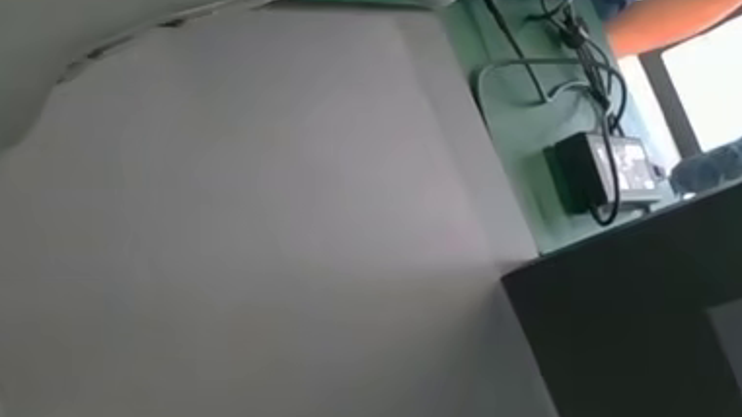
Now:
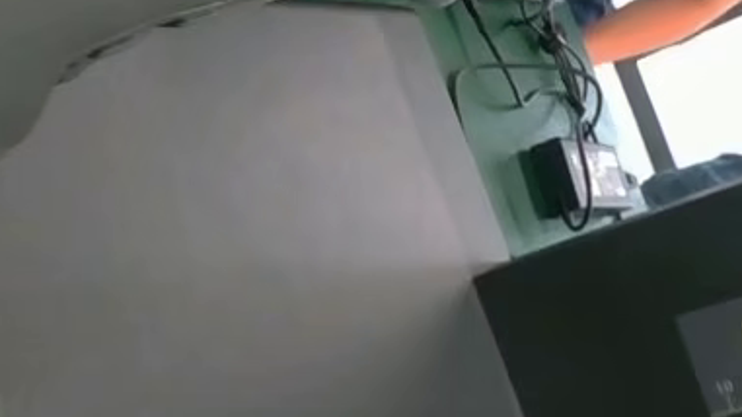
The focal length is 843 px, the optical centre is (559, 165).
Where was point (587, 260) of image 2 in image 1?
[615, 255]
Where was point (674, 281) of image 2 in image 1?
[705, 274]
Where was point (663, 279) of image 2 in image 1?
[693, 272]
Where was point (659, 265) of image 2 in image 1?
[689, 258]
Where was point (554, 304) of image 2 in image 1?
[583, 301]
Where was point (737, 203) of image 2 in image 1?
out of view
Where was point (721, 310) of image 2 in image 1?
out of view
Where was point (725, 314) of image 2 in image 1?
out of view
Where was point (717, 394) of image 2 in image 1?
out of view
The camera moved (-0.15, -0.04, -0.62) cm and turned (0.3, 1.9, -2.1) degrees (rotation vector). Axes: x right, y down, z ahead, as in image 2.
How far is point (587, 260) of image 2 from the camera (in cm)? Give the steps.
Match in image 1: (615, 255)
Lens distortion: small
Without the rotation = (615, 255) rotated by (-0.3, -1.9, 2.1) degrees = (584, 261)
Disparity in x = 584 - 587 = -3 px, too small to triangulate
Estimated depth ~ 39.9 cm
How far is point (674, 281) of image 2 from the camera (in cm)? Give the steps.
Match in image 1: (705, 274)
Lens distortion: small
Without the rotation = (705, 274) rotated by (-0.3, -1.9, 2.1) degrees = (672, 283)
Disparity in x = 672 - 674 = -2 px, too small to triangulate
Estimated depth ~ 38.3 cm
